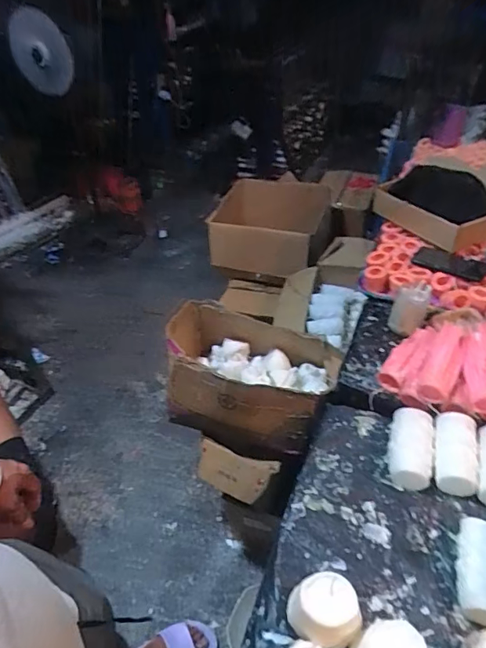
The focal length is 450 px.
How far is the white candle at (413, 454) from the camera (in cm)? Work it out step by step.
Endpoints: (414, 408), (407, 491)
Real span ≈ 13.5 cm
Apparent span = √((414 − 407)² + (491 − 408)²) = 83 px
Distance = focal length × real span / apparent span = 450 × 13.5 / 83 = 73.2 cm
